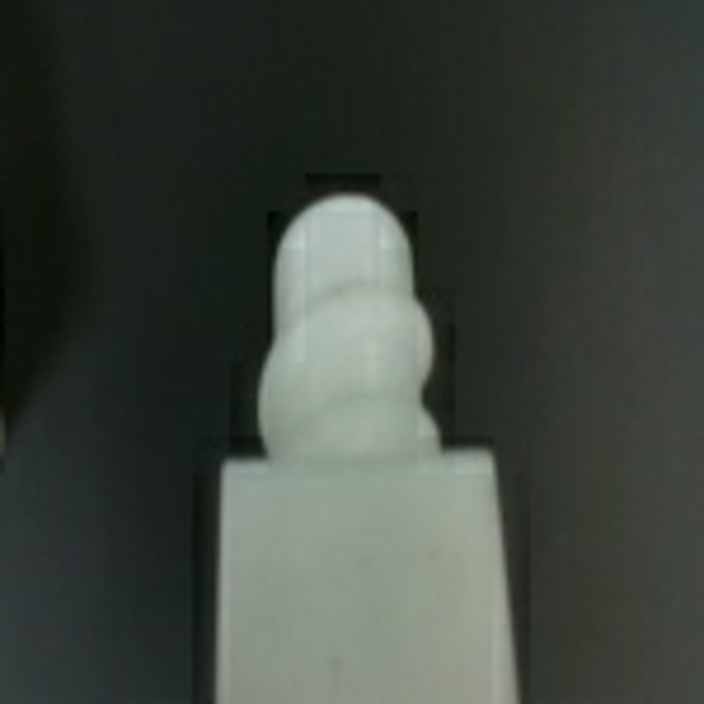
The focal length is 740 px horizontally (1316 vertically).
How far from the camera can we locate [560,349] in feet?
0.556

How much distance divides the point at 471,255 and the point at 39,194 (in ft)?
0.318

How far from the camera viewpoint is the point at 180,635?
15.5cm

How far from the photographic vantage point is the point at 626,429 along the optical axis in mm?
169

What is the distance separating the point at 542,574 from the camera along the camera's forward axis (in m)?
0.164

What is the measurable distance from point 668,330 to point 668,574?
3.1 centimetres

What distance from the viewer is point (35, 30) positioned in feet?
0.545

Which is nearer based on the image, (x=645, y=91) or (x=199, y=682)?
(x=199, y=682)

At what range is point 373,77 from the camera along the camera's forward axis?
0.567 ft

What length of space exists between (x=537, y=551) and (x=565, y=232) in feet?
0.137

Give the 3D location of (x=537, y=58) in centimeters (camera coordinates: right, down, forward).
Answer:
(4.3, -3.8, 17.7)

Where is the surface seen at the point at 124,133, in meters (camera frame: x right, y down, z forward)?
(-0.051, -0.028, 0.165)

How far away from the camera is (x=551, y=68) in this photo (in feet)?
0.580

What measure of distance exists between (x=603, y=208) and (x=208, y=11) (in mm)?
94

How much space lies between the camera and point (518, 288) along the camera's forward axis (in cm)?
17.0

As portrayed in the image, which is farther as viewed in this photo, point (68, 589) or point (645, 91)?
point (645, 91)

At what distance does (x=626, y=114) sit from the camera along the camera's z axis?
17.7cm

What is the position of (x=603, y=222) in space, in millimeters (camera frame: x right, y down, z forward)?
(57, -17, 174)

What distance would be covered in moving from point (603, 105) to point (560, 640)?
0.230 feet

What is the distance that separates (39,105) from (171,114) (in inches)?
1.15
